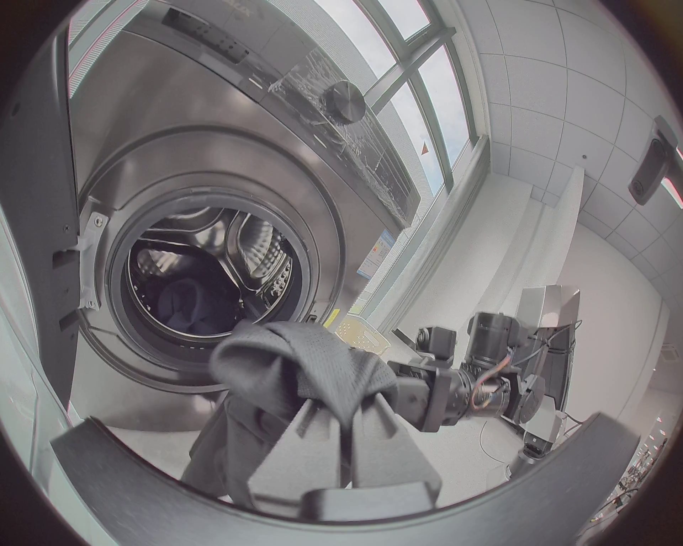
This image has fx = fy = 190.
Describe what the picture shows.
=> A gripper holds a dark piece of fabric in front of an open front-loading washing machine, with another robot arm nearby and a window behind.
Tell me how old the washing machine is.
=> I can't tell the machine's age from this photo.
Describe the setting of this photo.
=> It's an indoor room with pale walls, a tiled ceiling and a window.
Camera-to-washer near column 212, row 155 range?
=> 15.5 cm
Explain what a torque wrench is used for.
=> A torque wrench is used to tighten bolts or nuts to a specific torque.
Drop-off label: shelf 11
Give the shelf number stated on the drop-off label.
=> Shelf 11
